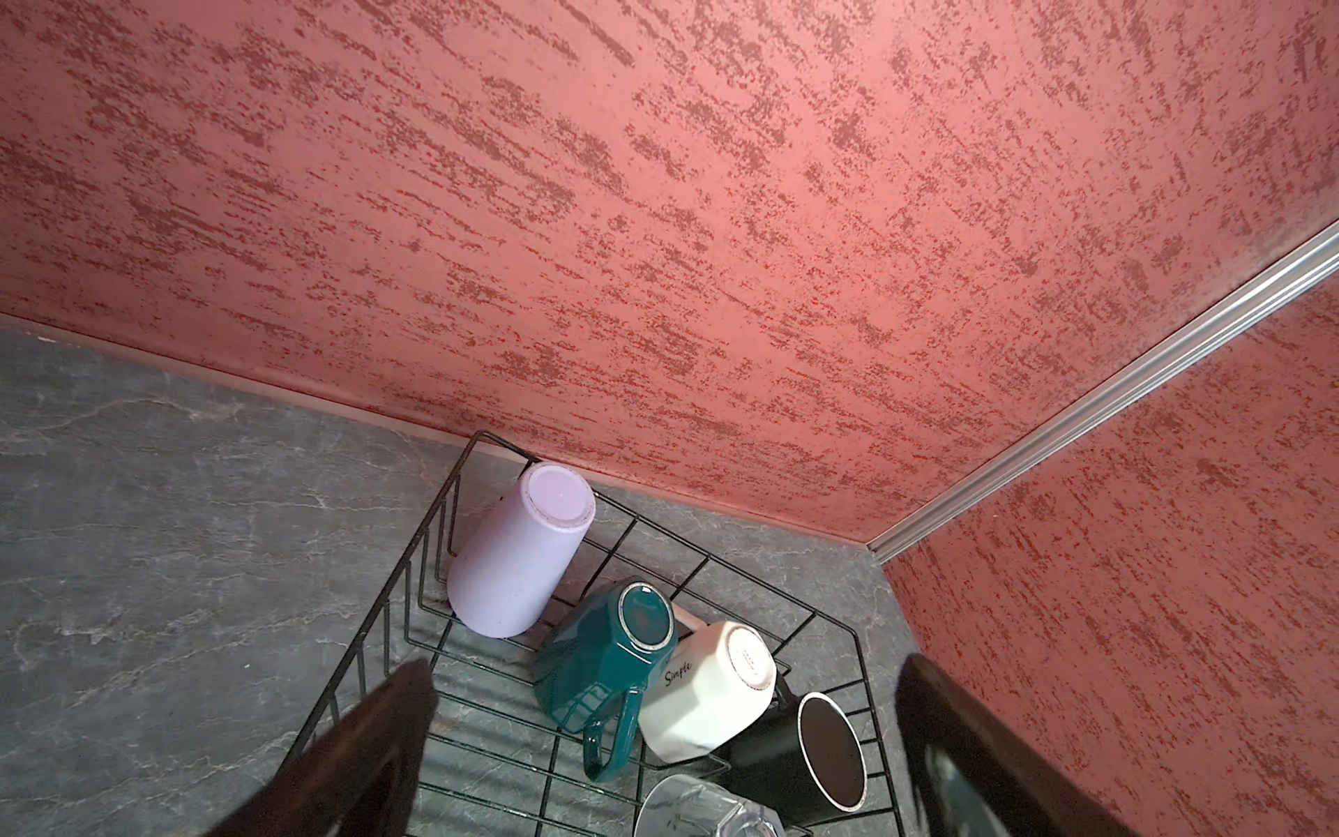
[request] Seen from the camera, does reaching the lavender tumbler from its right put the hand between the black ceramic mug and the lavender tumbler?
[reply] Yes
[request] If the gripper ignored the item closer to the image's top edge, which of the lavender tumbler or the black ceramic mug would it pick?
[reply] The black ceramic mug
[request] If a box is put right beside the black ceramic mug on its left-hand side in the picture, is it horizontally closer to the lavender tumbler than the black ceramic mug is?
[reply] Yes
